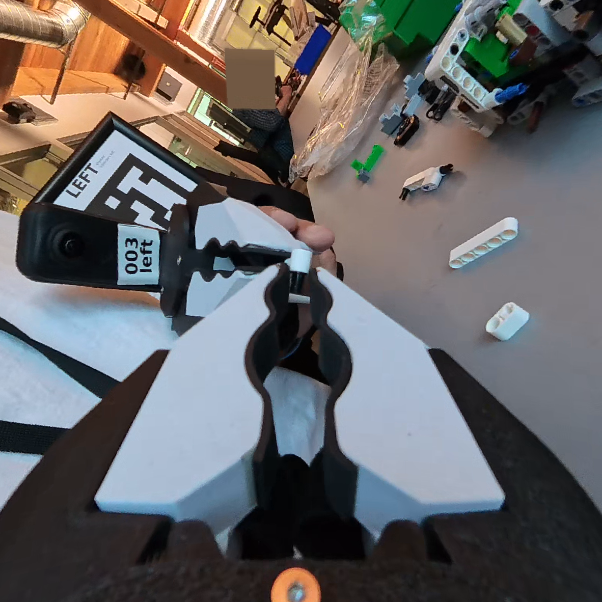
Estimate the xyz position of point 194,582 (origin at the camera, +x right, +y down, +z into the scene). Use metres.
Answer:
(-0.013, 0.035, 0.050)

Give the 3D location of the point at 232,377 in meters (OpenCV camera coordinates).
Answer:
(-0.015, 0.016, 0.086)

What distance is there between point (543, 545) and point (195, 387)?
0.212 ft

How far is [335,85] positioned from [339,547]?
940 millimetres

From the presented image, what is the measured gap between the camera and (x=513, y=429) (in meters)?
0.075

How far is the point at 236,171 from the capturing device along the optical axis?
4063mm

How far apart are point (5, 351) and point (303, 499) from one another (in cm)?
19.8

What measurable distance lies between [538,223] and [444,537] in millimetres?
172

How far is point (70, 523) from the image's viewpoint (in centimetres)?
6.0

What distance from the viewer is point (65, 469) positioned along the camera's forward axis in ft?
0.224

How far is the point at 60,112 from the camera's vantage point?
4.326 m

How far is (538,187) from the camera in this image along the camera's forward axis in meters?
0.201

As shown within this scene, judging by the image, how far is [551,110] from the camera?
0.223 meters

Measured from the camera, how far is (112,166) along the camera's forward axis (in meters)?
0.753

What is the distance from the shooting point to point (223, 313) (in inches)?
4.22

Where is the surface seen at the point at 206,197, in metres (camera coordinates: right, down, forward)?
(-0.052, -0.057, 0.228)
